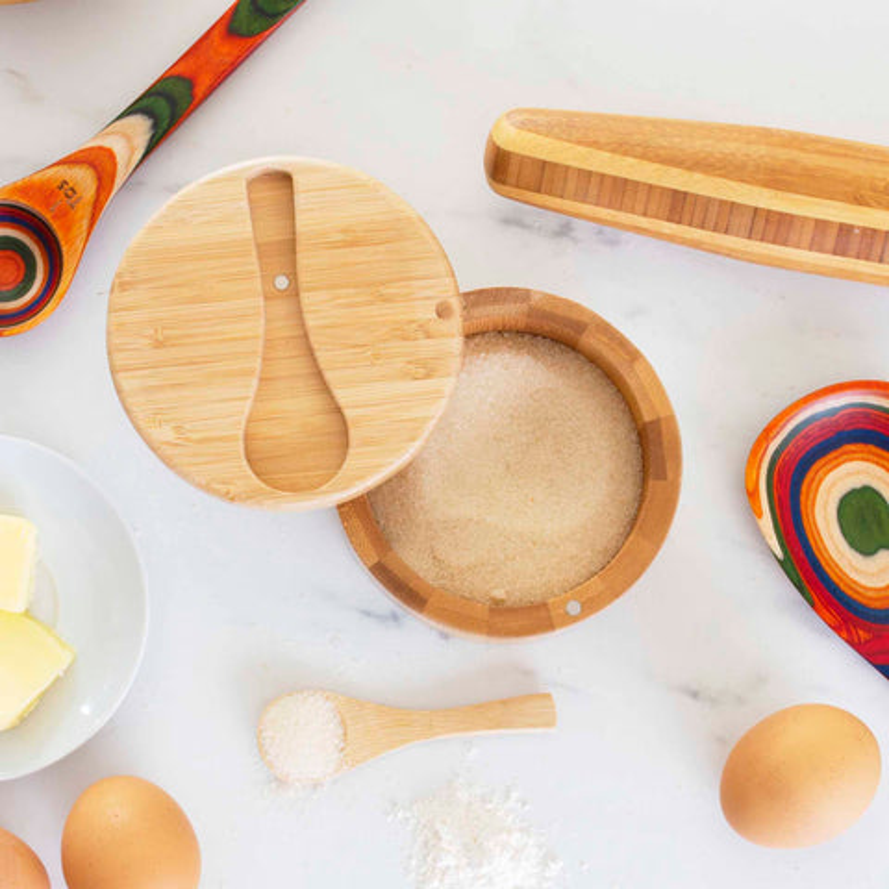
[request] Next: overall length of the wooden salt spoon near <423, 725>. A rough figure will do.
[reply] 10 cm
[request] Hey, how wide's the brown egg near <801, 776>? A rough figure will do.
[reply] 4 cm
[request] How broad is the wooden lid with spoon recess near <286, 332>? A rough figure will do.
[reply] 10 cm
[request] Measured side to side, is the round wooden bowl larger than 20 cm? True or false?
[reply] false
